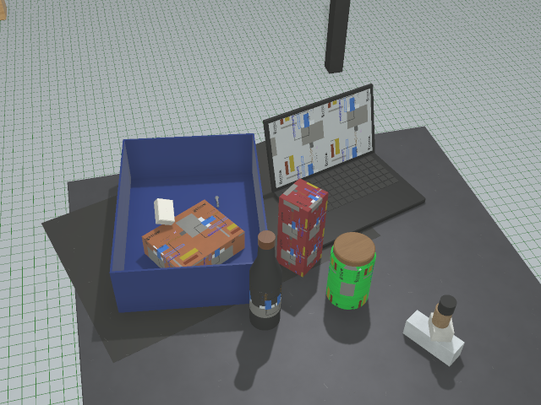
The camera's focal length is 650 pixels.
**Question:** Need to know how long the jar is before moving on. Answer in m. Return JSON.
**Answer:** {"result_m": 0.15}

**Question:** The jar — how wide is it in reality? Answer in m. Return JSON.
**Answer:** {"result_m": 0.08}

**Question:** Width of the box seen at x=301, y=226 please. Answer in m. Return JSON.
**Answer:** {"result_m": 0.10}

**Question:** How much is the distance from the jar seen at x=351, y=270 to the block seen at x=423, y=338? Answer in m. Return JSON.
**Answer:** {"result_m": 0.19}

